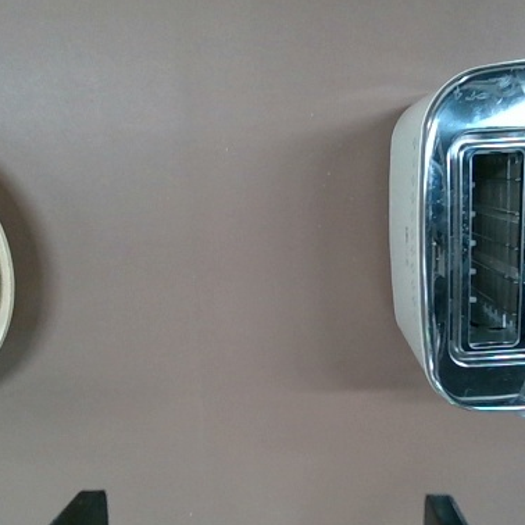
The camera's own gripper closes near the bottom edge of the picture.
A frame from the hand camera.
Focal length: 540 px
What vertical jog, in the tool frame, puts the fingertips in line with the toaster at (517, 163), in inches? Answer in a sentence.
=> In gripper coordinates, the vertical correction needed to align with the toaster at (517, 163) is 5.4 inches up.
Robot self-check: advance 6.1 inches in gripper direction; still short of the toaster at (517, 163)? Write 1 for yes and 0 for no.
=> 1
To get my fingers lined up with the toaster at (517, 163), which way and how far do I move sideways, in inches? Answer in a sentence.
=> I need to move sideways to line up with the toaster at (517, 163), and the move is 6.3 inches right.
